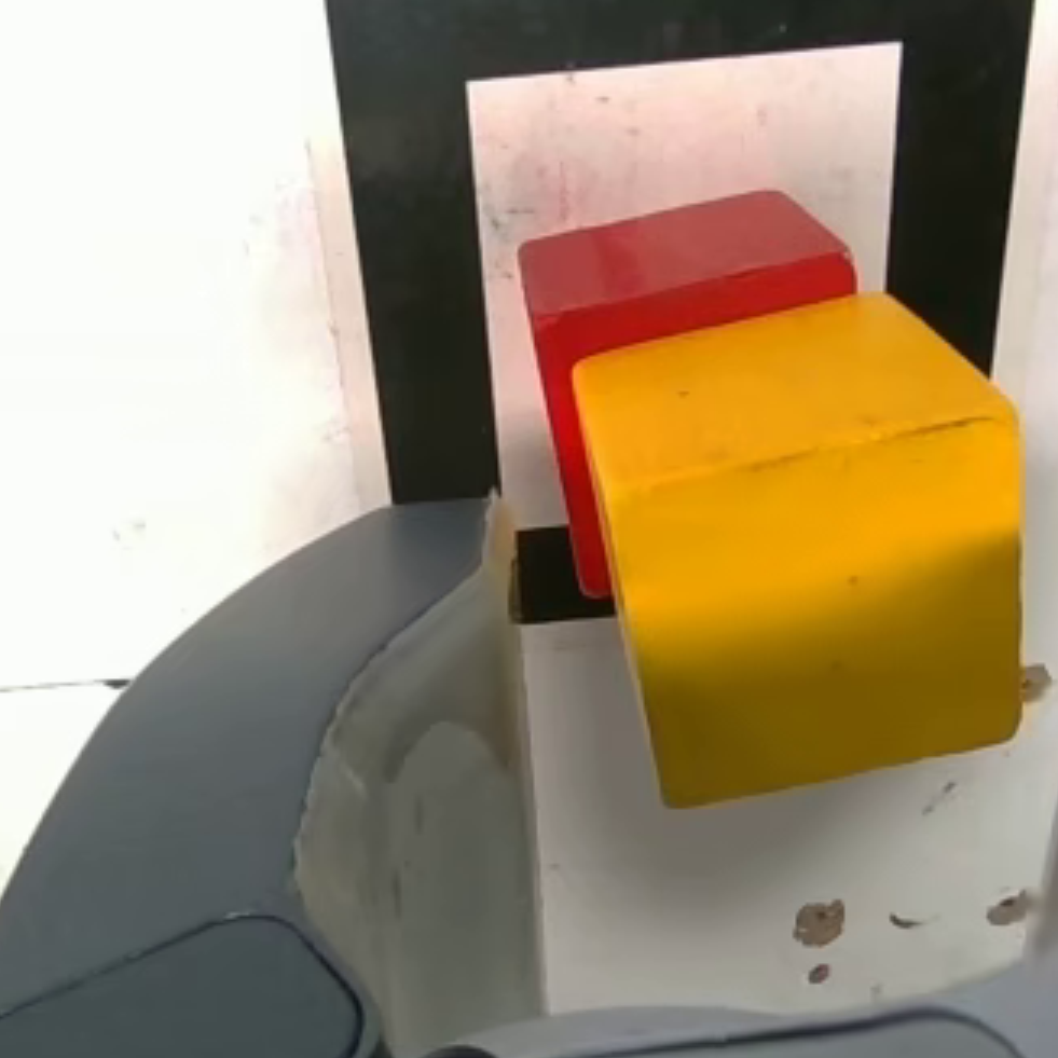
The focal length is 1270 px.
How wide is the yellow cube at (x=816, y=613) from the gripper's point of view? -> Width-wise, the yellow cube at (x=816, y=613) comes in at 41 mm.
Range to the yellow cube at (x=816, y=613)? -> Measured from the camera, the yellow cube at (x=816, y=613) is 128 mm away.
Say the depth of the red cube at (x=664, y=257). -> From where the picture was taken, the red cube at (x=664, y=257) is about 164 mm away.
